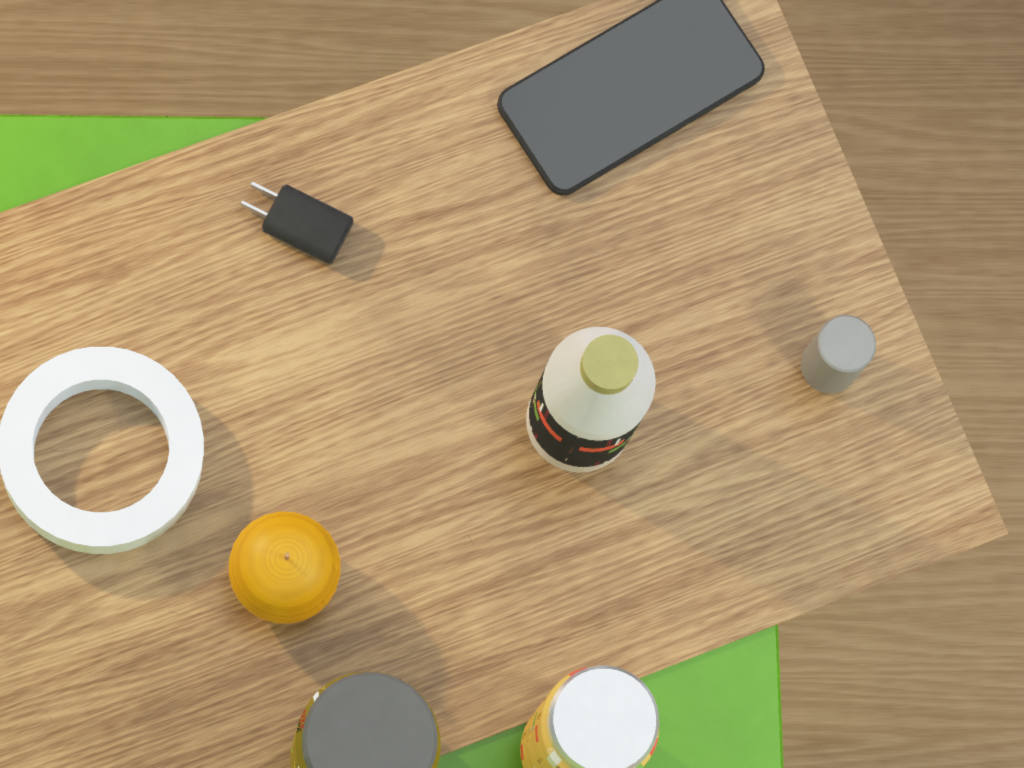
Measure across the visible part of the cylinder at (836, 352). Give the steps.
True size ≈ 3.3 cm
Opposite edges: (816, 335), (860, 373)
Size in pixels = √((860 − 816)² + (373 − 335)²) = 58 px
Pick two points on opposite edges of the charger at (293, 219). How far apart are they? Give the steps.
True size ≈ 3.1 cm
Opposite edges: (282, 241), (306, 194)
Size in pixels = √((306 − 282)² + (241 − 194)²) = 53 px
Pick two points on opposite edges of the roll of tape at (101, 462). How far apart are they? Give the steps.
True size ≈ 11.6 cm
Opposite edges: (101, 347), (101, 553)
Size in pixels = 553 − 347 = 206 px
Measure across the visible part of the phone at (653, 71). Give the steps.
True size ≈ 15.0 cm
Opposite edges: (524, 149), (737, 22)
Size in pixels = √((737 − 524)² + (149 − 22)²) = 248 px
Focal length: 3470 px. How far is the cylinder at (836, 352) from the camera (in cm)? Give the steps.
Distance from the camera = focal length × true size ÷ size in pixels = 3470 × 3.3 ÷ 58 = 197.4 cm
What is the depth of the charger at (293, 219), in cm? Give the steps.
Distance from the camera = focal length × true size ÷ size in pixels = 3470 × 3.1 ÷ 53 = 203.0 cm
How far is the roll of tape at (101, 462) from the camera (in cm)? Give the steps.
Distance from the camera = focal length × true size ÷ size in pixels = 3470 × 11.6 ÷ 206 = 195.4 cm
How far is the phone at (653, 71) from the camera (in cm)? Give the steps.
Distance from the camera = focal length × true size ÷ size in pixels = 3470 × 15.0 ÷ 248 = 209.9 cm
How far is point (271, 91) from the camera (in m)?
2.704
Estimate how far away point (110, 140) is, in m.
1.997
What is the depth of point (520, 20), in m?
2.739
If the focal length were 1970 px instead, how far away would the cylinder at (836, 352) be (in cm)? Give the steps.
Distance from the camera = focal length × true size ÷ size in pixels = 1970 × 3.3 ÷ 58 = 112.1 cm
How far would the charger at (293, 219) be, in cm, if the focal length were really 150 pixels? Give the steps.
Distance from the camera = focal length × true size ÷ size in pixels = 150 × 3.1 ÷ 53 = 8.8 cm
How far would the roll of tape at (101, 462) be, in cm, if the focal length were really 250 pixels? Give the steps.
Distance from the camera = focal length × true size ÷ size in pixels = 250 × 11.6 ÷ 206 = 14.1 cm
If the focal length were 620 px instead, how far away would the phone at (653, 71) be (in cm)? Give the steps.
Distance from the camera = focal length × true size ÷ size in pixels = 620 × 15.0 ÷ 248 = 37.5 cm
